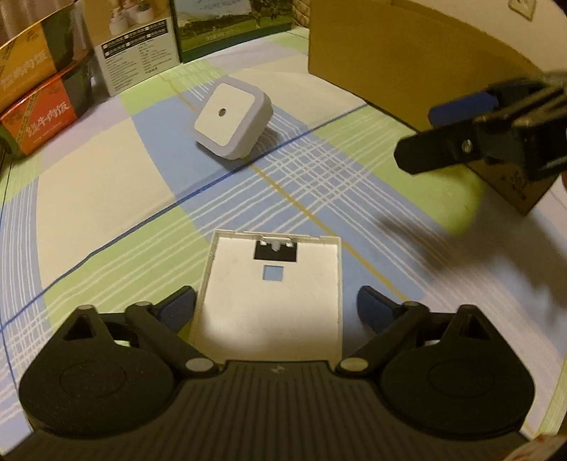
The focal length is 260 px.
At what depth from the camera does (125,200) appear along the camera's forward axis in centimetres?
19.9

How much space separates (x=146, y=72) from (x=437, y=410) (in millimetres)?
470

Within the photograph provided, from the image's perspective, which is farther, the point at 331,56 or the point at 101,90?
the point at 101,90

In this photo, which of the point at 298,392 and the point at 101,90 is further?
the point at 101,90

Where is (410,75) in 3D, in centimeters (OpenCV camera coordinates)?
(13.9, -15.5, 21.7)

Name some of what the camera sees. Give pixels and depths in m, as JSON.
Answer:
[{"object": "flat white plastic plate", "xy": [269, 301], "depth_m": 0.155}, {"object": "open cardboard box", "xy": [389, 53], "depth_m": 0.218}, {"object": "white square night light", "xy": [232, 118], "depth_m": 0.198}]

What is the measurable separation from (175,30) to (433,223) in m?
0.438

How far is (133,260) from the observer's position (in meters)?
0.169

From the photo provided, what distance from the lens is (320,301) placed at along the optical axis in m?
0.154

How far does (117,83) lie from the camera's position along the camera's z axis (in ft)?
0.997

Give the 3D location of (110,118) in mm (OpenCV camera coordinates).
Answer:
(-218, -139, 275)

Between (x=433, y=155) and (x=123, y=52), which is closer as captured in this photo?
(x=433, y=155)

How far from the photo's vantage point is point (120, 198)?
0.201m

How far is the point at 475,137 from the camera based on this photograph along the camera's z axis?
0.262 feet

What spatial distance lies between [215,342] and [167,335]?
0.075 m

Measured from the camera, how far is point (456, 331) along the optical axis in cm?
6.6

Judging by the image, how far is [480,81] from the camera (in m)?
0.158

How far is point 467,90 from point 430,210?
0.413 feet
